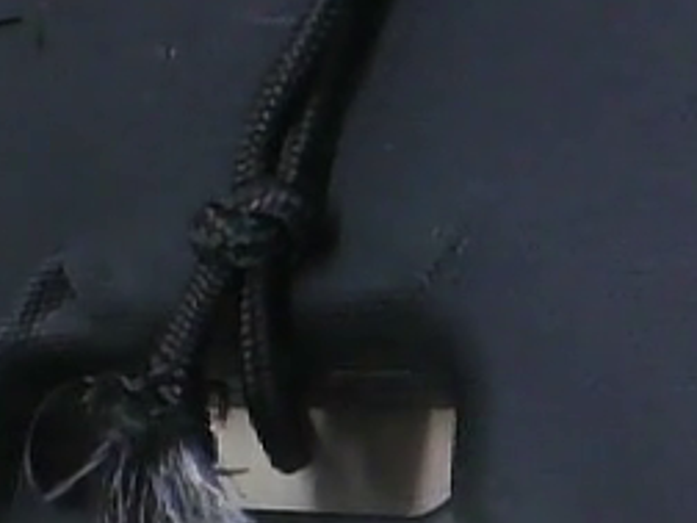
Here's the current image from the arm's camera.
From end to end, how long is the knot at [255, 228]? 0.8 inches, roughly.
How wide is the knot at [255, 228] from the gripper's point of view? 0.5 inches
